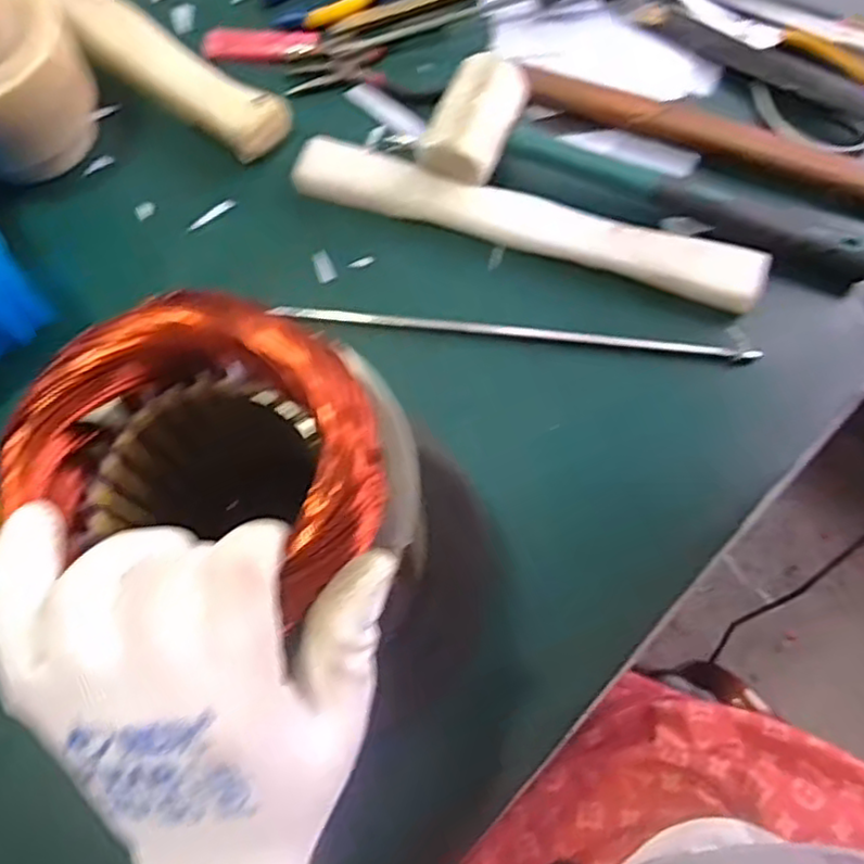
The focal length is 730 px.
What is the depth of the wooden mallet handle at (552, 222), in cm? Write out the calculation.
Edges: (293, 163), (764, 288)
Actual span ≈ 30.9 cm
Apparent span = √((764 − 293)² + (288 − 163)²) = 487 px
Distance from the camera = focal length × actual span ÷ apparent span = 730 × 30.9 ÷ 487 = 46.3 cm
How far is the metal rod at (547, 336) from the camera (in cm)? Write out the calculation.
Edges: (272, 310), (760, 356)
Actual span ≈ 30.2 cm
Apparent span = √((760 − 272)² + (356 − 310)²) = 490 px
Distance from the camera = focal length × actual span ÷ apparent span = 730 × 30.2 ÷ 490 = 45.0 cm
